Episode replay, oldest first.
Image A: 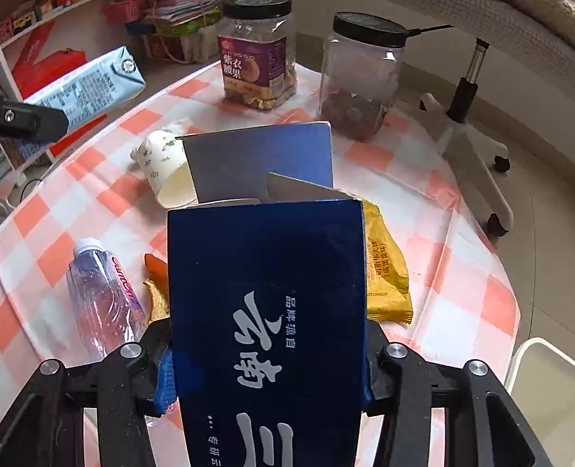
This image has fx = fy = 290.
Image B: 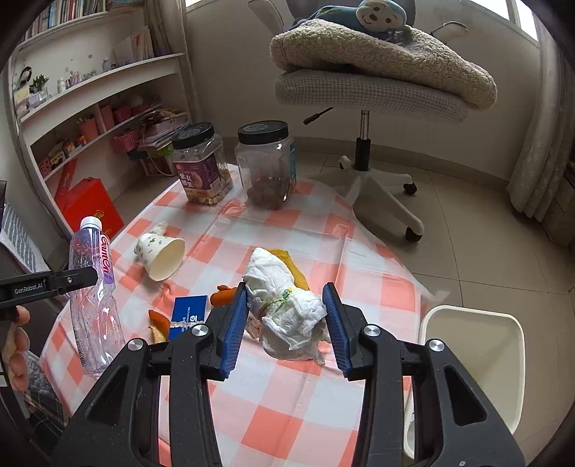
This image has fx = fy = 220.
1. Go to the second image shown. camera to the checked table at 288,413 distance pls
18.7 cm
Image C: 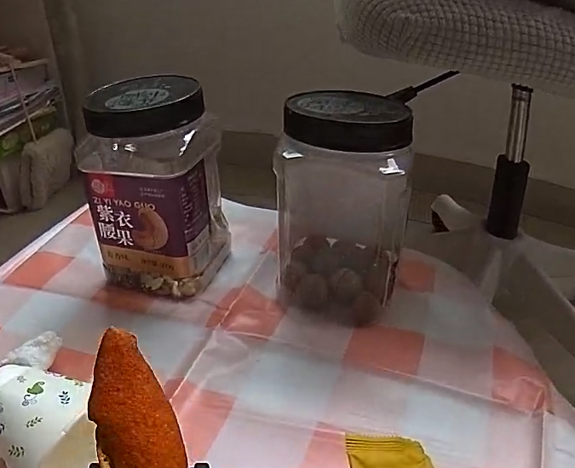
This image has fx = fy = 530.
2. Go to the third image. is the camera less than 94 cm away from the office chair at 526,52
yes
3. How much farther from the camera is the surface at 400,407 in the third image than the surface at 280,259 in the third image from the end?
25.2 cm
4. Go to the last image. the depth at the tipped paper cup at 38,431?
24.1 cm
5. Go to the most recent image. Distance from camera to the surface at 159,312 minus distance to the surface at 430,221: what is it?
-71.1 cm
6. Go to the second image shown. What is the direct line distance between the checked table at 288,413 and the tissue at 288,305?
18.0 cm
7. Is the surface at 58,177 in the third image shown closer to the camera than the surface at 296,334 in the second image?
no
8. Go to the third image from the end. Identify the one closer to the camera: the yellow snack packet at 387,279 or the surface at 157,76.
the yellow snack packet at 387,279
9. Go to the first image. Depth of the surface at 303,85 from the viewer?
44.9 cm
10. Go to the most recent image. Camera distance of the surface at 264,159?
135.0 cm
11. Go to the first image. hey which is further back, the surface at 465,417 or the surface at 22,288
the surface at 22,288
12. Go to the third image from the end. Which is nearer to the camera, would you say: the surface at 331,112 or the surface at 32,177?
the surface at 331,112
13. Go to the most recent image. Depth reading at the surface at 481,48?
38.5 cm
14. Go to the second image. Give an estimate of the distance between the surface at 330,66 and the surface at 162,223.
48.5 cm
